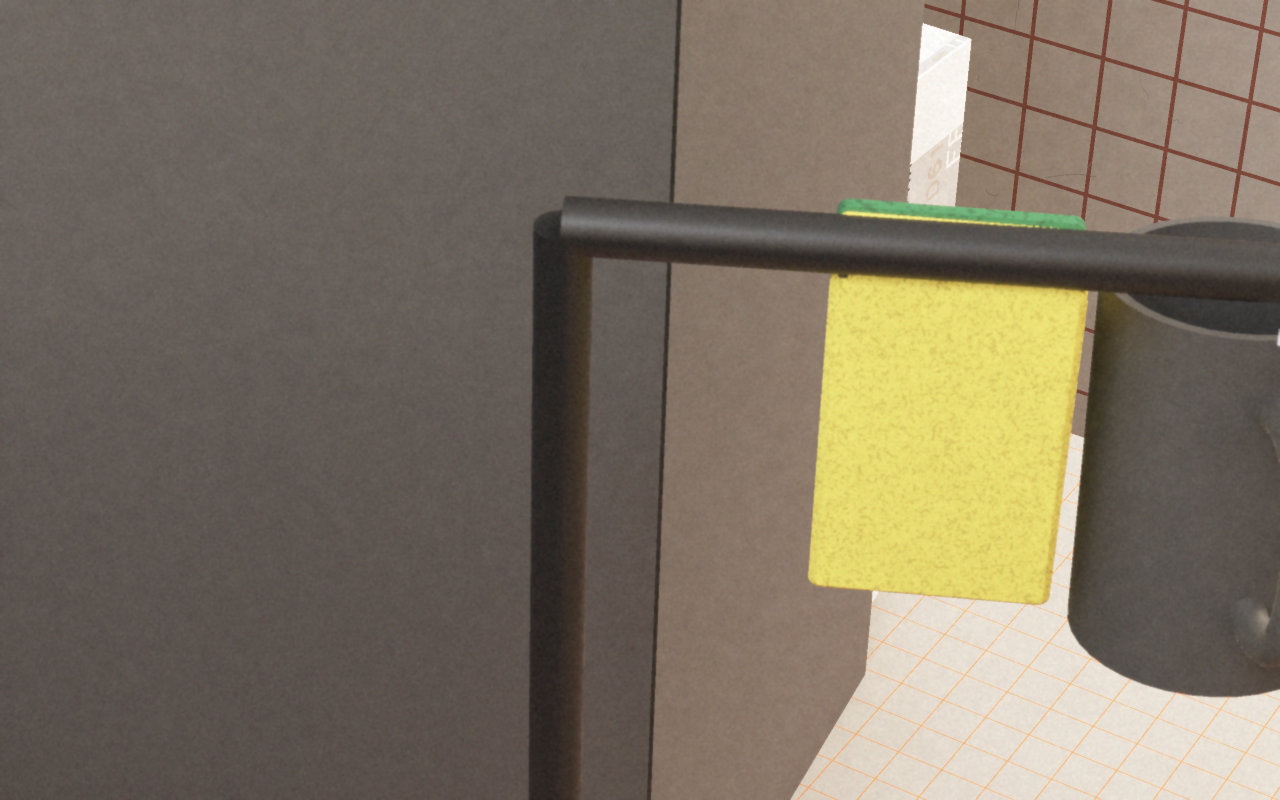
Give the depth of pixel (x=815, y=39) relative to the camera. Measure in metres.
1.020 meters
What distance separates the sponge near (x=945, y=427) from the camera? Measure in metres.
0.777 meters
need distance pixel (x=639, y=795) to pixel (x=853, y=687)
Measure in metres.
0.275 meters
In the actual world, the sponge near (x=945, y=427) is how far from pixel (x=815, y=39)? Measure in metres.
0.276 meters
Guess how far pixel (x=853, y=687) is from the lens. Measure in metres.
1.302 meters
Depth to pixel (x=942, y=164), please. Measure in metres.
1.414 meters
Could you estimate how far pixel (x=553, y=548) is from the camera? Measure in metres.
0.803 meters
